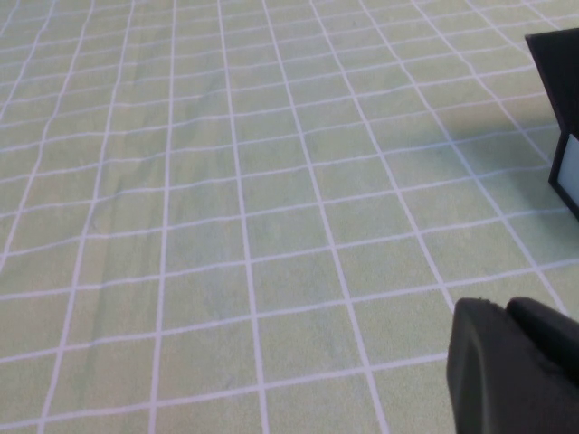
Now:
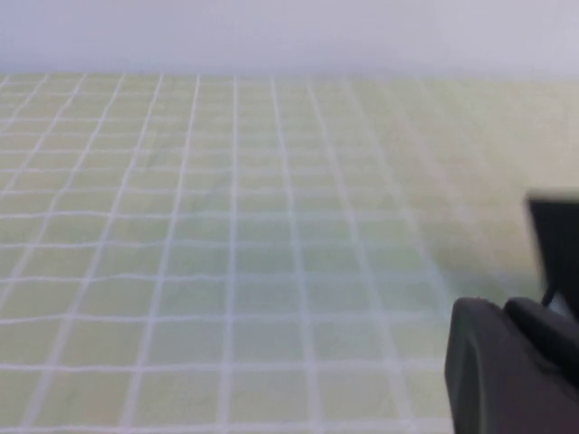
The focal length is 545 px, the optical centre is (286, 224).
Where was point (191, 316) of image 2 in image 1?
[202, 221]
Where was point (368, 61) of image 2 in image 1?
out of view
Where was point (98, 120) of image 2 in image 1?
[77, 40]
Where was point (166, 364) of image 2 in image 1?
[184, 269]
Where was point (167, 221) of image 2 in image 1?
[164, 131]
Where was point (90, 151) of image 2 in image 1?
[74, 73]
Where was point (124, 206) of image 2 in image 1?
[118, 123]
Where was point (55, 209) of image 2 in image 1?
[49, 136]
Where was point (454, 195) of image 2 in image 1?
[462, 60]
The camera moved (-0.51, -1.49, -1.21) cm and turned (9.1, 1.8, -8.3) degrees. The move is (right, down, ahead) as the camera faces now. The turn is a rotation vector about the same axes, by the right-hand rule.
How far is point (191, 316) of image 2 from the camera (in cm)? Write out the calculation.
In image 1: (202, 221)
Lens distortion: small
Corrected for the turn = (202, 221) rotated by (-9.1, -1.8, 8.3) degrees = (178, 295)
Parallax in y = 295 - 316 = -21 px
Pixels from centre = 295 - 224 = 71 px
Depth = (focal length · move down - pixels from centre · move ahead) / parallax = (545 · (-1.49) - 71 · (-1.21)) / (-21) = (-812.05 - (-85.91)) / (-21) = -726.14 / (-21) = 34.6 cm
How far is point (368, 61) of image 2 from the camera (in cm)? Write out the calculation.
In image 1: out of view, so can't triangulate
Depth by eye ≈ 72.4 cm
